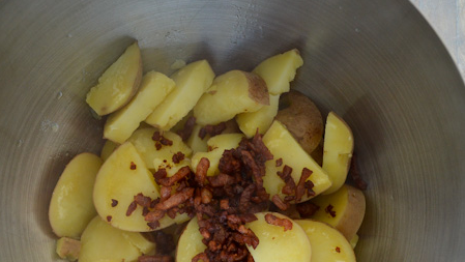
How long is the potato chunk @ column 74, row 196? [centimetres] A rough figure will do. Approximately 5 cm.
